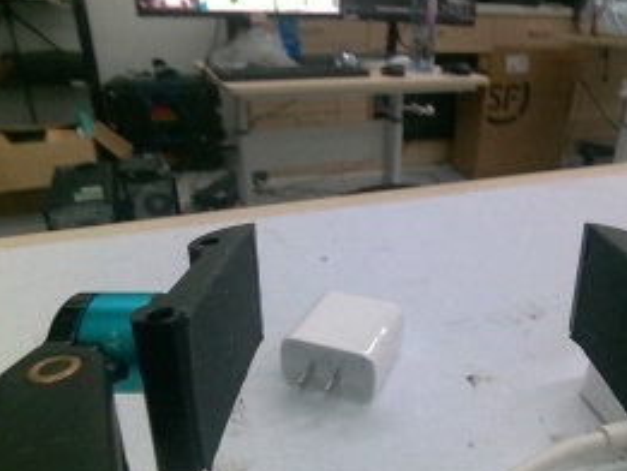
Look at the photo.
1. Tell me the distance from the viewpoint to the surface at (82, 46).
2.74 m.
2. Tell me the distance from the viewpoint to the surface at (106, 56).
2.90 m.
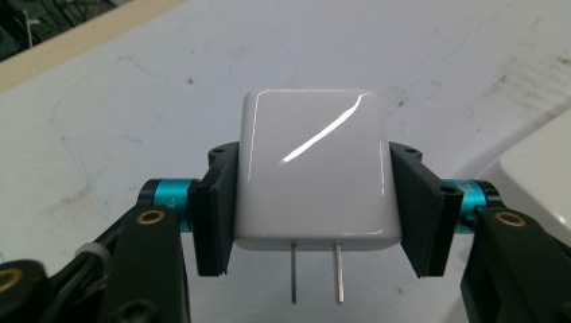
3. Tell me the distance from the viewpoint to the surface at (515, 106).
0.19 m.
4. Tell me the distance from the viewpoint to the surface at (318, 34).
0.23 m.
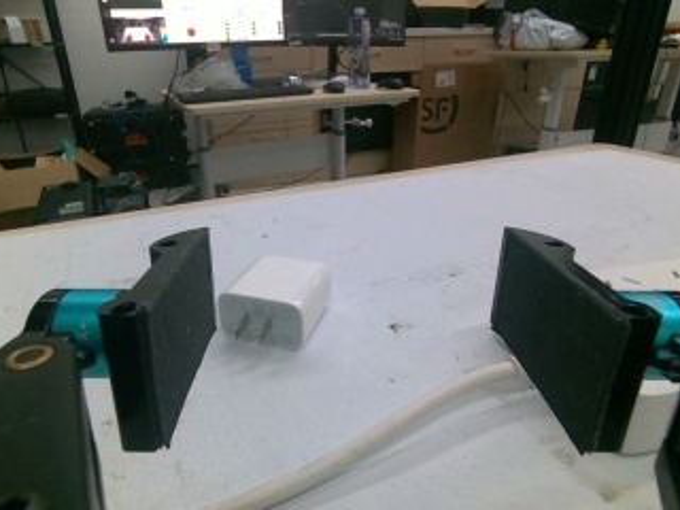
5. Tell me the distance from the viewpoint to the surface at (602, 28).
2.16 m.
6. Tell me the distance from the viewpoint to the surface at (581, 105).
2.70 m.
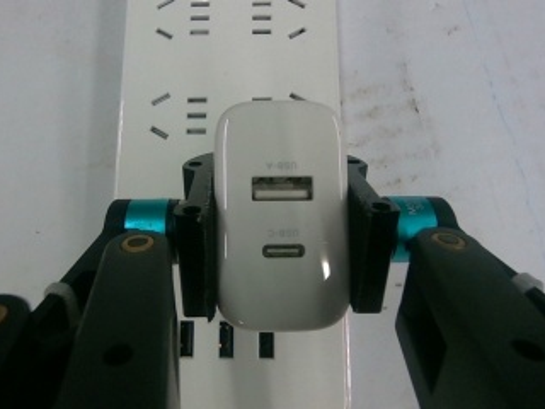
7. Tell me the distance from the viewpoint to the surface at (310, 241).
0.09 m.
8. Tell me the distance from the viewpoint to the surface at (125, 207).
0.09 m.
